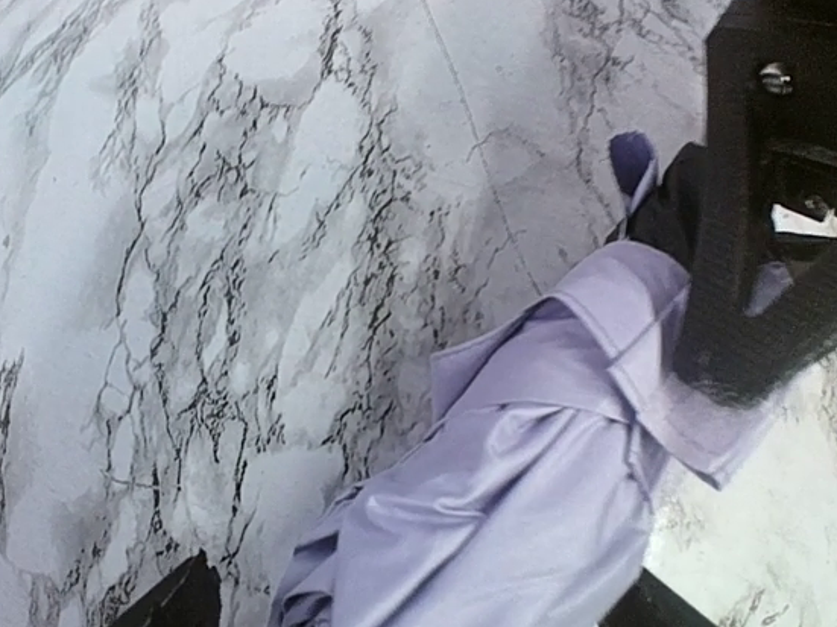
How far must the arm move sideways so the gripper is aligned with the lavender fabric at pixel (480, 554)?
1.1 cm right to line up with the lavender fabric at pixel (480, 554).
